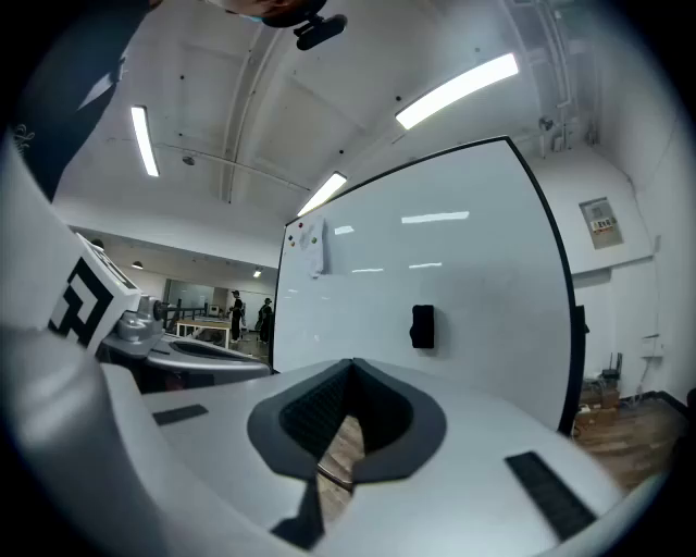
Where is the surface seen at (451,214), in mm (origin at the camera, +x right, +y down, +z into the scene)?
(302, -192, 433)

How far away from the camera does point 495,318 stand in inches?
12.79

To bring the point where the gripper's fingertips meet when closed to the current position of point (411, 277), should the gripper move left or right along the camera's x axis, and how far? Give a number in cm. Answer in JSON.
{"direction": "right", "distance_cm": 18.9}

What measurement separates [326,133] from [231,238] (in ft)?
8.855

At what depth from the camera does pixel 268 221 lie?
11.390 feet

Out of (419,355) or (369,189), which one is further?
(369,189)

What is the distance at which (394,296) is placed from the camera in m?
0.503

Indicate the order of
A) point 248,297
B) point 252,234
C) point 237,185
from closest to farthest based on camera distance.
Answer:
point 237,185 < point 252,234 < point 248,297

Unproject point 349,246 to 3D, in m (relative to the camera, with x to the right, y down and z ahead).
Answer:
(-0.007, -0.129, 0.653)

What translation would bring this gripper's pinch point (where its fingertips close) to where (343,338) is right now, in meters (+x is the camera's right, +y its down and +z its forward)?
(-0.024, 0.171, 0.483)

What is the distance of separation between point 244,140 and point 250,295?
4.338 m

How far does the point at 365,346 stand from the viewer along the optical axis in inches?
20.80

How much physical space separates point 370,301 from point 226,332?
4.181 metres

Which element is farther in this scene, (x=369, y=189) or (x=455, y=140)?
(x=455, y=140)

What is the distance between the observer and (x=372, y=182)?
646mm

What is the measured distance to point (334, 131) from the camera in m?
1.745

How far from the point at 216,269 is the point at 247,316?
5.737ft

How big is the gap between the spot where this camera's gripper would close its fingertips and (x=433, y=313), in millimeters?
368

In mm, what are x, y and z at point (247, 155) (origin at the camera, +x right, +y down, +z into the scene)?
(-1631, -1938, 1964)

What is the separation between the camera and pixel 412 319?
0.456 meters

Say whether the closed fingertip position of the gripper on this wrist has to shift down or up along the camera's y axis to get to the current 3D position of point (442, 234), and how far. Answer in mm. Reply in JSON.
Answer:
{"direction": "up", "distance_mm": 184}

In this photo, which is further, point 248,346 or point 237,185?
point 248,346

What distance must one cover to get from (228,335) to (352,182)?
13.853 feet

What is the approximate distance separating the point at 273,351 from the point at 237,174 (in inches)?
122.95

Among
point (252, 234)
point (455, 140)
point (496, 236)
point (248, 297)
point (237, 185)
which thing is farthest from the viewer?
point (248, 297)

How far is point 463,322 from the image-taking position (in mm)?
370

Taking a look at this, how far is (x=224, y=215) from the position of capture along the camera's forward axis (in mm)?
2846
